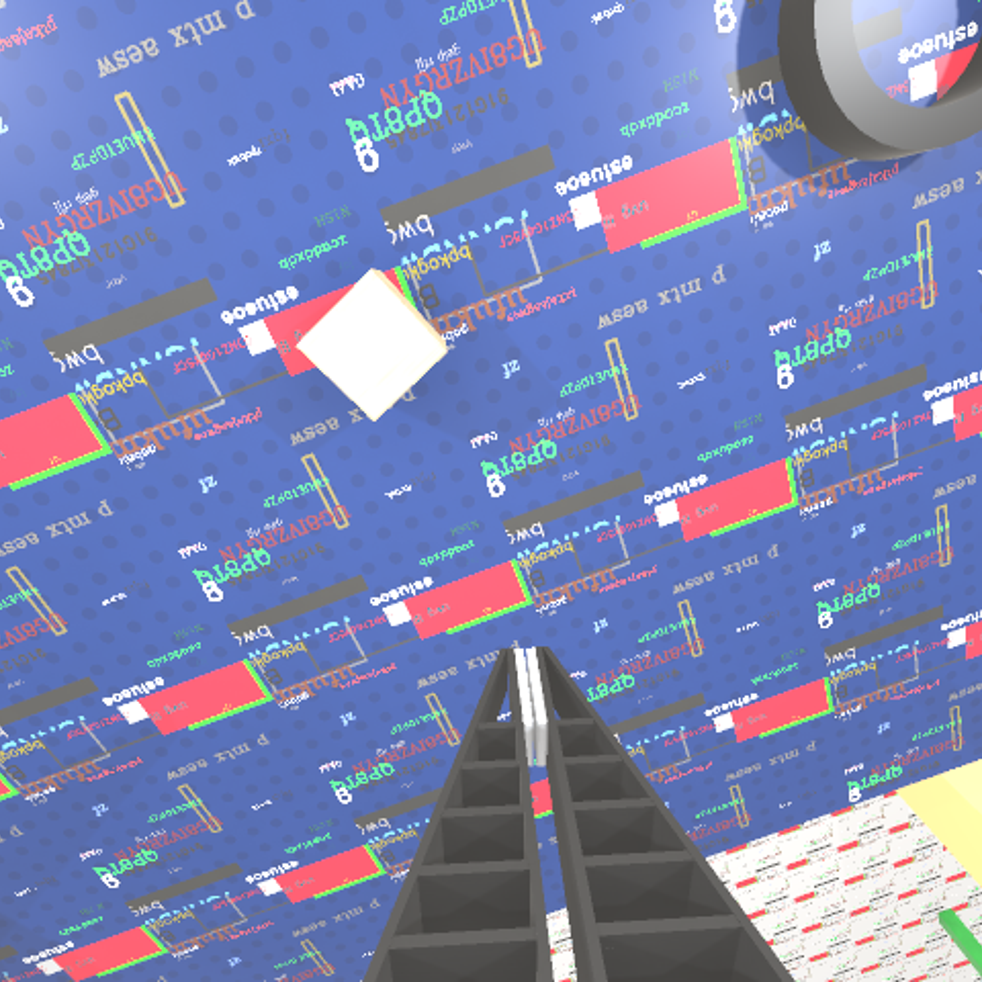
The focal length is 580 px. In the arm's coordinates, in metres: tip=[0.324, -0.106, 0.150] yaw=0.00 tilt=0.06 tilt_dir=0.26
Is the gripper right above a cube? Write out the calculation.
Cube: at (373, 344)
Spot straight below the gripper: (477, 465)
Gap right in the picture: about -0.041 m
Gap up in the picture: about 0.063 m
Picture right, in the arm's axes = (cos(yaw), sin(yaw)) = (cos(0.00), sin(0.00)) = (1.000, 0.000)
Picture up, in the arm's axes = (-sin(yaw), cos(yaw)) = (0.000, 1.000)
Move = gap right * picture right + gap up * picture up = -0.041 * (1.000, 0.000) + 0.063 * (0.000, 1.000) = (-0.041, 0.063) m
Target = tip + move = (0.324, -0.106) + (-0.041, 0.063) = (0.283, -0.043) m
Length of the move = sqrt((-0.041)^2 + 0.063^2) = 0.075 m
Lined up (within 0.02 m)? 0.075 >= 0.02, so no
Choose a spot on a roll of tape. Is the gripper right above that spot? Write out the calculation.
Roll of tape: at (888, 125)
Spot straight below the gripper: (477, 465)
Gap right in the picture: about 0.163 m
Gap up in the picture: about 0.141 m
Picture right, in the arm's axes = (cos(yaw), sin(yaw)) = (cos(0.00), sin(0.00)) = (1.000, 0.000)
Picture up, in the arm's axes = (-sin(yaw), cos(yaw)) = (0.000, 1.000)
Move = gap right * picture right + gap up * picture up = 0.163 * (1.000, 0.000) + 0.141 * (0.000, 1.000) = (0.163, 0.141) m
Target = tip + move = (0.324, -0.106) + (0.163, 0.141) = (0.487, 0.035) m
Length of the move = sqrt(0.163^2 + 0.141^2) = 0.216 m
Lined up (within 0.02 m)? 0.216 >= 0.02, so no
